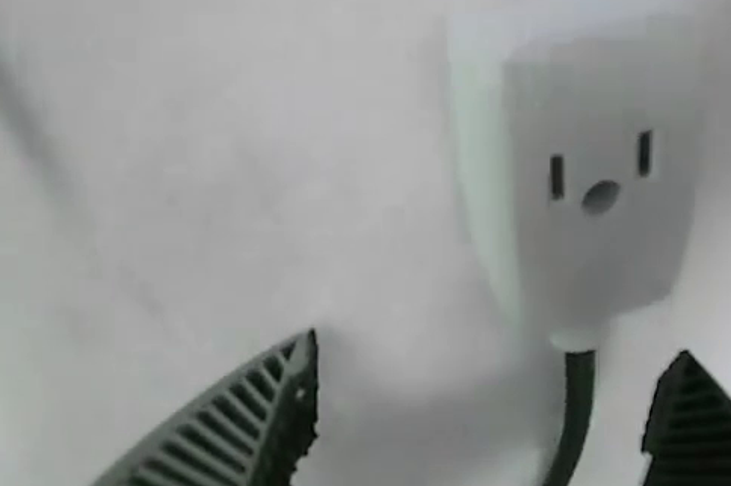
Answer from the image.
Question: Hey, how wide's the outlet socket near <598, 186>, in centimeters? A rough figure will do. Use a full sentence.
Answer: The width across the outlet socket near <598, 186> works out to 4 cm.

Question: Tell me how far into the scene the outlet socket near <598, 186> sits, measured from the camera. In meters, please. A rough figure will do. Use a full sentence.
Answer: From the lens, the outlet socket near <598, 186> is about 0.12 m away.

